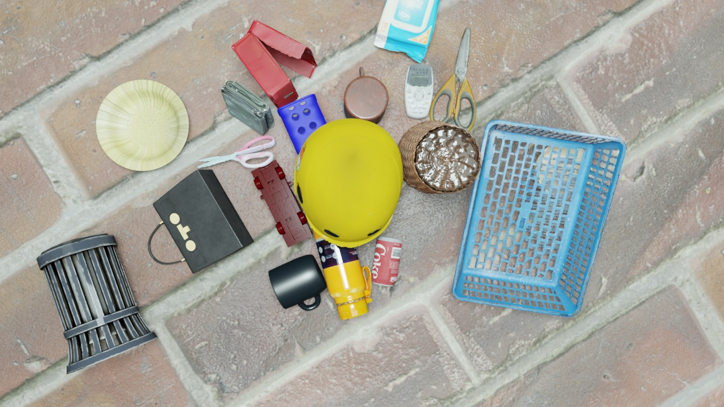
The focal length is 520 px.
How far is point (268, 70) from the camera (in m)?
0.96
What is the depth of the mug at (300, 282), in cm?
105.7
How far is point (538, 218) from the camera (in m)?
0.97
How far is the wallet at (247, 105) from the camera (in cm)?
103.0
